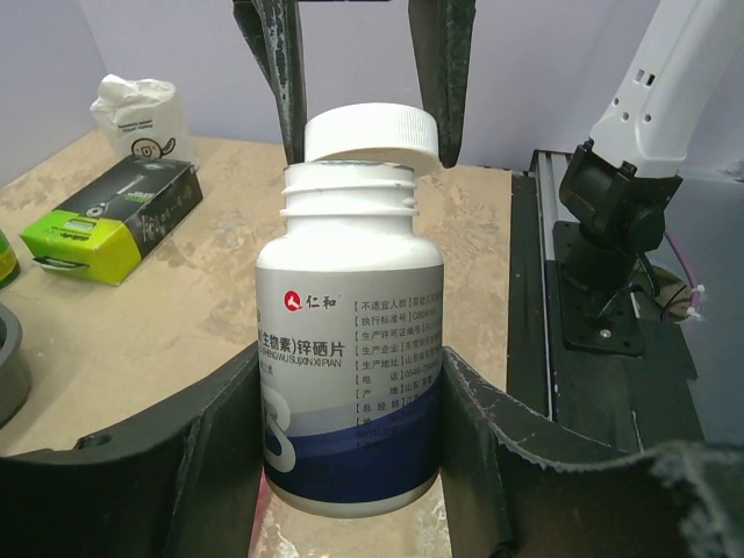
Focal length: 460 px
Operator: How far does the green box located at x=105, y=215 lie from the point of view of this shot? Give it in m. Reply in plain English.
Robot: Relative to the camera, the green box located at x=105, y=215 sits at a depth of 0.493 m.
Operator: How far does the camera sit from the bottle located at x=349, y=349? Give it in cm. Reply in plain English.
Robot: From where the picture was taken, the bottle located at x=349, y=349 is about 10.3 cm away.
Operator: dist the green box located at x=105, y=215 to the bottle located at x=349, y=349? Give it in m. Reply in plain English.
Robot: The distance of the green box located at x=105, y=215 from the bottle located at x=349, y=349 is about 0.497 m.
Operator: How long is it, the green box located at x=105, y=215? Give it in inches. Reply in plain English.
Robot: The actual length of the green box located at x=105, y=215 is close to 8.1 in.
